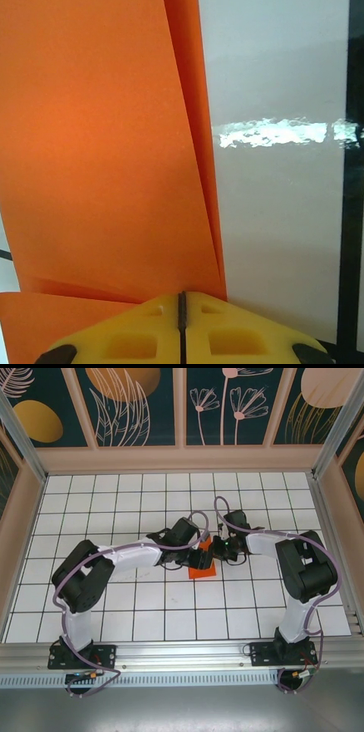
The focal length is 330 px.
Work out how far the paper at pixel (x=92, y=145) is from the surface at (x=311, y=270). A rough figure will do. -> 7 cm
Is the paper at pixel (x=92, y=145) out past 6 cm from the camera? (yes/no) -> yes
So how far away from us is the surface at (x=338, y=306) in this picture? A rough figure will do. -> 7 cm
